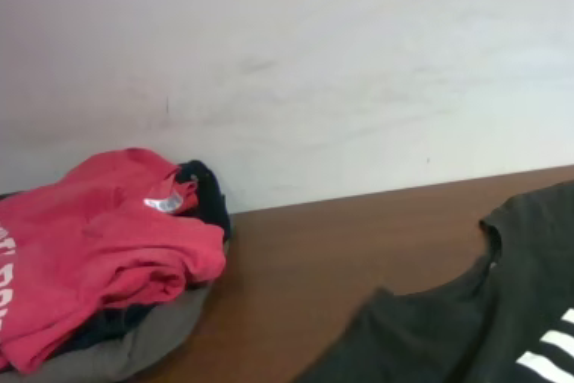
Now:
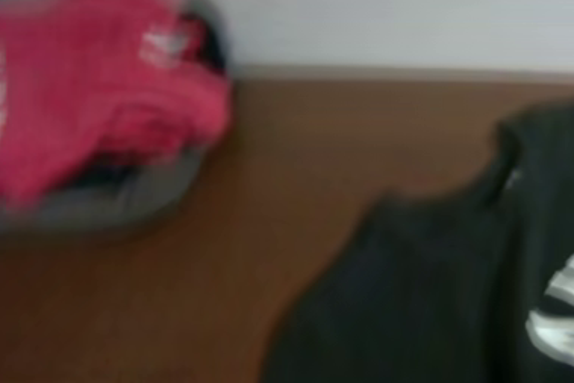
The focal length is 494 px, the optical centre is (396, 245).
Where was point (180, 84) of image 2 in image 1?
[177, 237]
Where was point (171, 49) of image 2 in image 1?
[168, 209]
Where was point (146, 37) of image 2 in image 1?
[144, 203]
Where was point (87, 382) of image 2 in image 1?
out of view
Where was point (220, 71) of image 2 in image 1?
[218, 220]
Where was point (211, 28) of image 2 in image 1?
[203, 185]
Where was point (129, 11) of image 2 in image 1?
[128, 183]
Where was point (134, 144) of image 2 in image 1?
[134, 299]
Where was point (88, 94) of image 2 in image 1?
[90, 260]
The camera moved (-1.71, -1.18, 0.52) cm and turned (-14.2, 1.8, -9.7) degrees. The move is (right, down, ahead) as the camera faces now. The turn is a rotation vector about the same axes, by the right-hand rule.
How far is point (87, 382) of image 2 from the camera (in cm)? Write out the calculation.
Same point in image 1: out of view, so can't triangulate
Depth ≈ 27.6 cm
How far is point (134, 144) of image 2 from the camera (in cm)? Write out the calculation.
Same point in image 1: (134, 299)
Lens distortion: small
With the camera's turn undone = (134, 299) rotated by (14.2, -1.8, 9.7) degrees = (115, 128)
Disparity in x = 115 - 134 = -19 px
Pixels from centre = 115 - 396 = -281 px
Depth = (focal length × move right - pixels from centre × move ahead) / disparity = (494 × (-1.71) - (-281) × 0.52) / (-19) = (-844.74 - (-146.12)) / (-19) = -698.62 / (-19) = 36.8 cm
